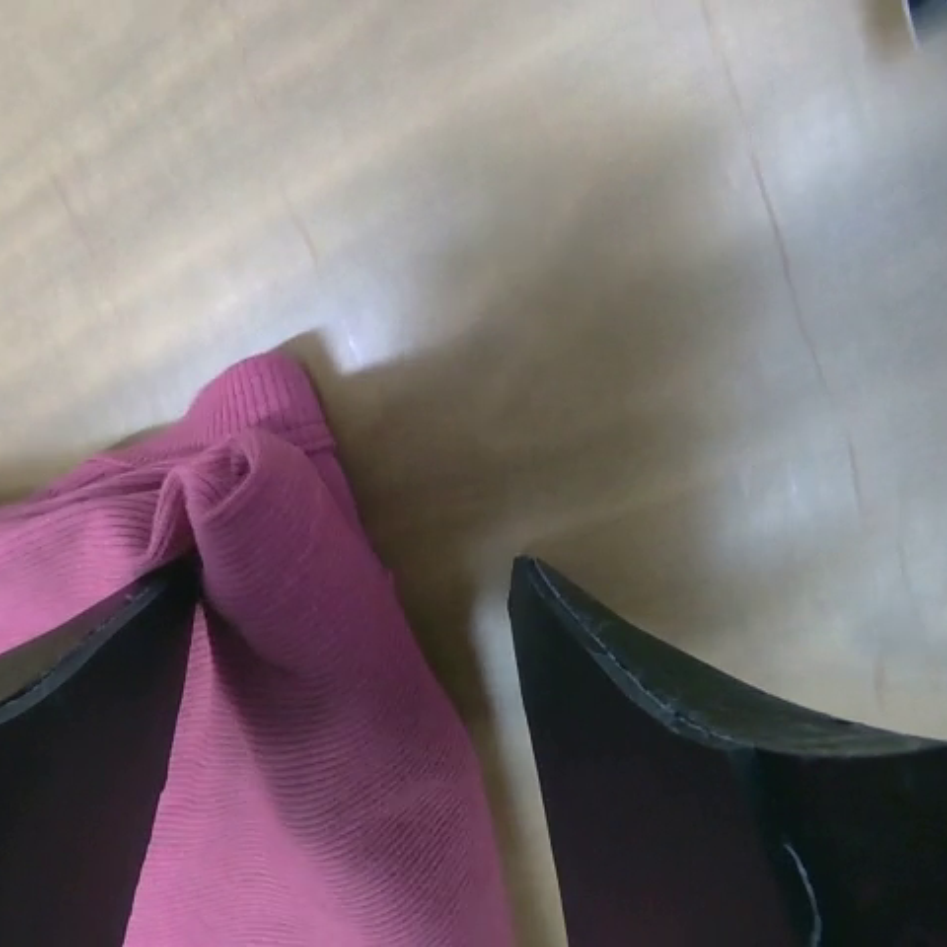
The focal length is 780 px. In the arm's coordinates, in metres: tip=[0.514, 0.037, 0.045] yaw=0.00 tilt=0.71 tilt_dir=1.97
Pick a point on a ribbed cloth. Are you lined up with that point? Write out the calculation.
Ribbed cloth: pixel (322, 819)
Spot straight below the gripper: (349, 579)
Error right in the picture ≈ 0.001 m
Error up in the picture ≈ -0.040 m
Picture right, in the arm's axes = (cos(yaw), sin(yaw)) = (cos(0.00), sin(0.00)) = (1.000, 0.000)
Picture up, in the arm's axes = (-sin(yaw), cos(yaw)) = (0.000, 1.000)
Move = error right × picture right + error up × picture up = 0.001 × (1.000, 0.000) + (-0.040) × (0.000, 1.000) = (0.001, -0.040) m
Target = tip + move = (0.514, 0.037) + (0.001, -0.040) = (0.515, -0.003) m
Distance to move = √(0.001² + (-0.040)²) = 0.040 m
Lined up (within 0.02 m)? 0.040 ≥ 0.02, so no
